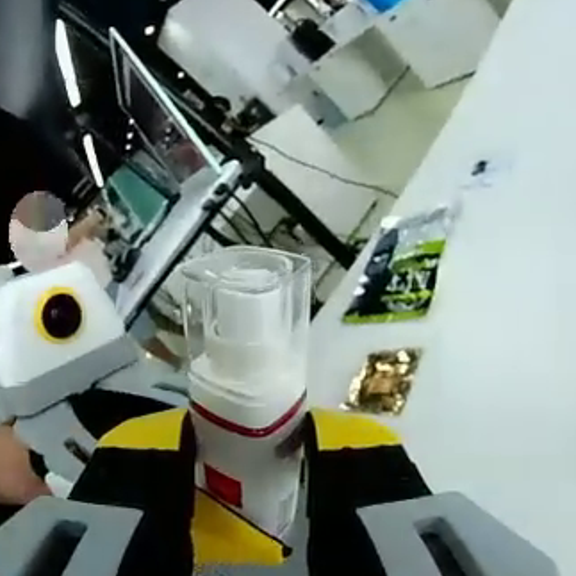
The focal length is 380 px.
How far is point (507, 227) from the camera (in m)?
0.282
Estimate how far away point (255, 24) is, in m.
3.982
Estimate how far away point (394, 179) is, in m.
2.137
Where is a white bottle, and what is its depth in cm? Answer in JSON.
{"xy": [246, 295], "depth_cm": 7.8}
